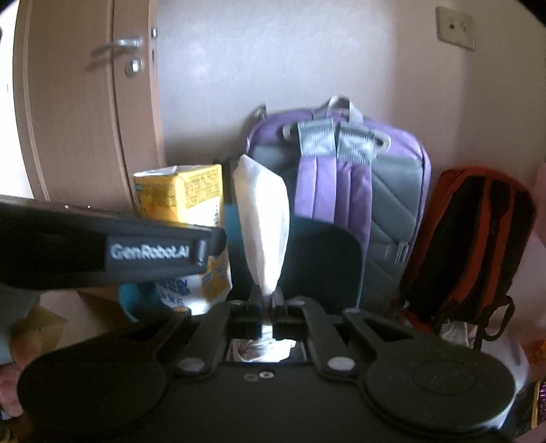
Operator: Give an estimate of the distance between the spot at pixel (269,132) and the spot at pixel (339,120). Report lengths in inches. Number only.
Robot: 4.1
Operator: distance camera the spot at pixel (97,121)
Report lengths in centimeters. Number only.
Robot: 56.2
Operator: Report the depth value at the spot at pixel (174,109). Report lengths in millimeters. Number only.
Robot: 617
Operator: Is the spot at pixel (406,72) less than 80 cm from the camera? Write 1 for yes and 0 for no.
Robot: 1
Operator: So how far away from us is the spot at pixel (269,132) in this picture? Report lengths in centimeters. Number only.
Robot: 35.2
